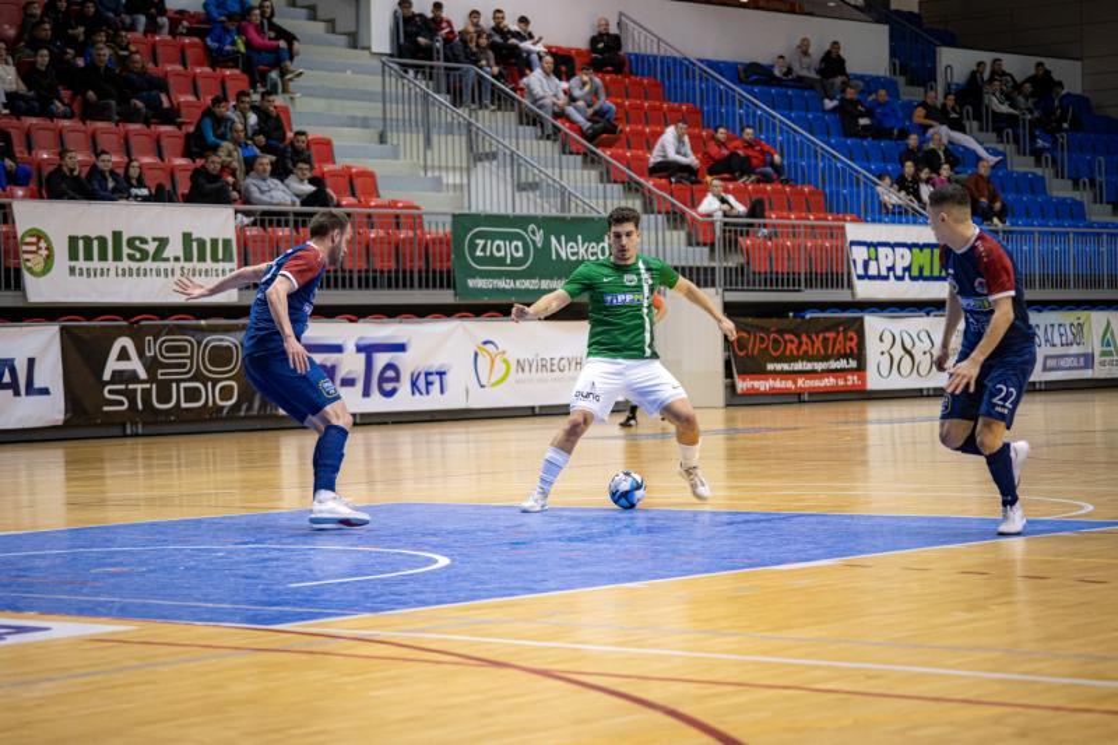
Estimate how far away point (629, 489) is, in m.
11.875
